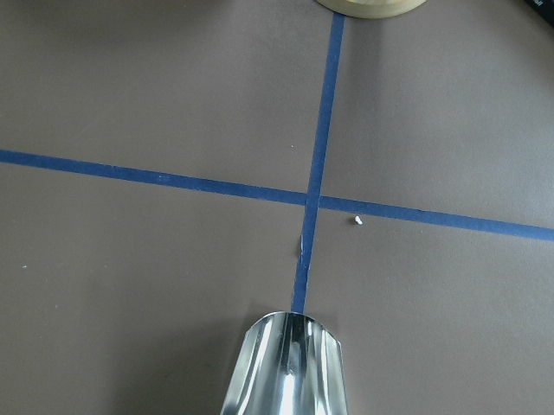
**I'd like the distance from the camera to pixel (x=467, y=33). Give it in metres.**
Approximately 0.333 m.

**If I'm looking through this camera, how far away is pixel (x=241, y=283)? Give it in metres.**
Approximately 0.312 m.

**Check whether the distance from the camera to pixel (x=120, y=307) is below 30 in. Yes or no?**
Yes.

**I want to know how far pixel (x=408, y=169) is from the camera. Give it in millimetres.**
Approximately 323 mm.

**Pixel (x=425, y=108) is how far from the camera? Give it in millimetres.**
Approximately 327 mm.

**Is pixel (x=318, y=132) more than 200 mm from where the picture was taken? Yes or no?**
Yes.

